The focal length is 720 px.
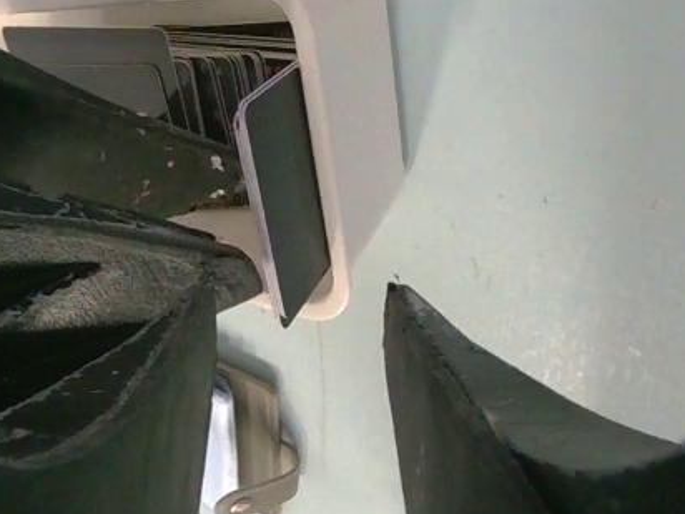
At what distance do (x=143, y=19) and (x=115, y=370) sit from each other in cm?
16.3

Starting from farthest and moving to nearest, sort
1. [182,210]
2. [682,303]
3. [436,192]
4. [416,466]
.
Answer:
[436,192] → [682,303] → [182,210] → [416,466]

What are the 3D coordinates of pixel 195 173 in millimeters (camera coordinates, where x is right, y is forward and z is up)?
(-39, 186, 22)

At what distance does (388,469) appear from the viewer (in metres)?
0.327

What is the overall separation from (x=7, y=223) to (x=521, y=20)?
14.3 cm

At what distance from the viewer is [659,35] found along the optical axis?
18.2 cm

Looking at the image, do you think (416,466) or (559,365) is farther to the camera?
(559,365)

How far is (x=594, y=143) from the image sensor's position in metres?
0.205

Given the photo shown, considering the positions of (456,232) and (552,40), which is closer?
(552,40)

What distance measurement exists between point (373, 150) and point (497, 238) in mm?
58

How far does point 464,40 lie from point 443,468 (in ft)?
0.501

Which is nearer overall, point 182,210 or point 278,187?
point 278,187

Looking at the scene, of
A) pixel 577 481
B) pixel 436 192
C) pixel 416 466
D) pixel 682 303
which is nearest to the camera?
pixel 577 481

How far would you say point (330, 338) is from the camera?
302mm

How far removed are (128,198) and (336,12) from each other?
0.238 ft

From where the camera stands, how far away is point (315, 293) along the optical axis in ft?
0.655

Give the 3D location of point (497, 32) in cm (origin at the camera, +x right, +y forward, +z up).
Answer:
(4.4, 20.2, 6.4)

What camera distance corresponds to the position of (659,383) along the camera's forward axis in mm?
235

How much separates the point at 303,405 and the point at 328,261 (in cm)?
15.8

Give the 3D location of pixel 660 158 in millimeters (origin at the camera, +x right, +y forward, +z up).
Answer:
(87, 198, 27)

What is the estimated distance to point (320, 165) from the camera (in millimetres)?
178

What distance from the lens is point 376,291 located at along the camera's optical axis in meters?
0.274

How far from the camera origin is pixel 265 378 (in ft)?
1.108
